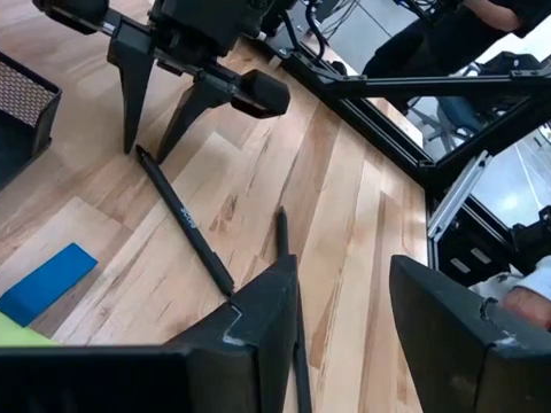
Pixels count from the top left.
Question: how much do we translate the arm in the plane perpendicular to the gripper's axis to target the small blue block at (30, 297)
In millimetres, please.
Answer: 166 millimetres to the left and 58 millimetres down

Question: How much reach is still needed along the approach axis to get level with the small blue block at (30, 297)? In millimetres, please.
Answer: around 74 millimetres

